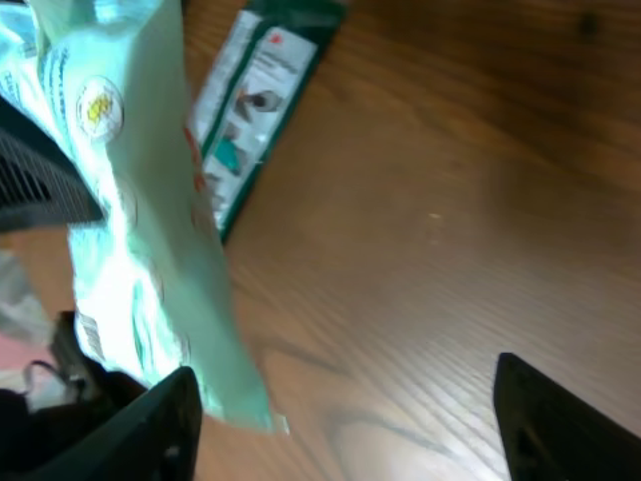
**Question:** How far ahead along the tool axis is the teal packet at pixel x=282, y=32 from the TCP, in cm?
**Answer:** Around 35.5 centimetres

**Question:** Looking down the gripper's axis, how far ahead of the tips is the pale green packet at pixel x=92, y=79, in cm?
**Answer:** Around 3.8 centimetres

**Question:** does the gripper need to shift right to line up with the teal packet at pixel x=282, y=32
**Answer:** Nope

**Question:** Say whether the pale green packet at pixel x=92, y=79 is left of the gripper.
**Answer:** Yep

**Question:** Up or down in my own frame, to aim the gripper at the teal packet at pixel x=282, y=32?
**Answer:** Up

